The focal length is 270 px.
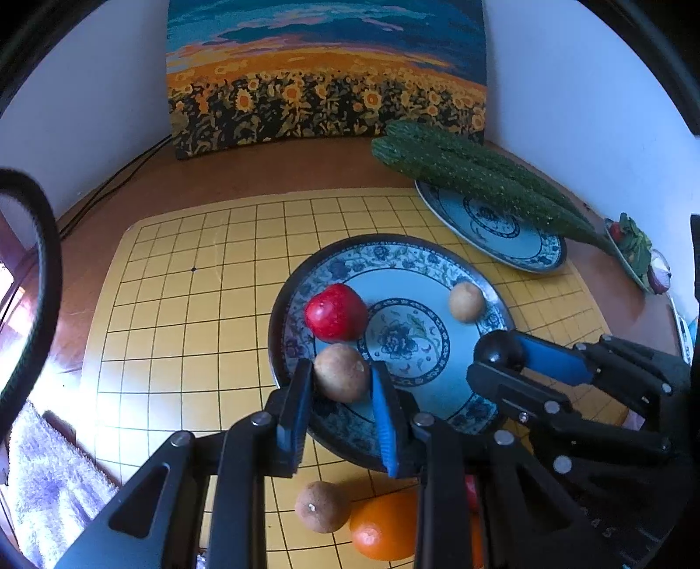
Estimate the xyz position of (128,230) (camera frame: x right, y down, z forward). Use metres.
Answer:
(-0.205, -0.067, 0.197)

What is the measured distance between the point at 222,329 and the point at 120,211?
22.8 centimetres

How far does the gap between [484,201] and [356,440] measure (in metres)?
0.220

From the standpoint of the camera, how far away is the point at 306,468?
0.111 m

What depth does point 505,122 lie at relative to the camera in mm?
362

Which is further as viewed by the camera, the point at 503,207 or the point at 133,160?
the point at 133,160

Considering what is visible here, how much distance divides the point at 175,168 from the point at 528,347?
1.297 feet

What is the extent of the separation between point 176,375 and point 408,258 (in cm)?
16.7

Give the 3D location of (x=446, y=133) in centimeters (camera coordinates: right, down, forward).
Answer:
(11.1, -16.8, 22.0)

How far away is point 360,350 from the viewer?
0.144 m

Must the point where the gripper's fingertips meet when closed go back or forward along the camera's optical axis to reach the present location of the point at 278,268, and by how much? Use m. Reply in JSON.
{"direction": "forward", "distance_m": 0.048}

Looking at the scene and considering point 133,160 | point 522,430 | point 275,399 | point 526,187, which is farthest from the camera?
point 133,160

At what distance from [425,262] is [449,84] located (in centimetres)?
34.9

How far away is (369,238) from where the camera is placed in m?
0.178

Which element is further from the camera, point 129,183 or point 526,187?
point 129,183

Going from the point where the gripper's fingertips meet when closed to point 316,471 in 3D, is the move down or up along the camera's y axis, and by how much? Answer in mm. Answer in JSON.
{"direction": "down", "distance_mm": 49}

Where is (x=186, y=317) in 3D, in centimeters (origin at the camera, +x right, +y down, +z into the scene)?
(-9.7, 1.3, 15.2)

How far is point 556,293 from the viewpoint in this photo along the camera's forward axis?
187 millimetres

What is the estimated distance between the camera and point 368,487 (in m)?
0.106

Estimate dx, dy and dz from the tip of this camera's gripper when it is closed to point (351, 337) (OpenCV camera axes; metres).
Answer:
(0.007, -0.015, 0.002)

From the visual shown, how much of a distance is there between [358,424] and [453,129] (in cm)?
44.0

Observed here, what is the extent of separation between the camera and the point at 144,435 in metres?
0.107

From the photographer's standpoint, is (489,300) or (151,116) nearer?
(489,300)

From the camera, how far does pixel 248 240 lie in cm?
19.2

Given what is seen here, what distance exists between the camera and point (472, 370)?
11.6 cm

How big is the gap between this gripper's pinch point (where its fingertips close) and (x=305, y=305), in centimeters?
4.3

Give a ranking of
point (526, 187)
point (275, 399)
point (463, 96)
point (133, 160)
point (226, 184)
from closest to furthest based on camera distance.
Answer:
point (275, 399) → point (526, 187) → point (226, 184) → point (133, 160) → point (463, 96)
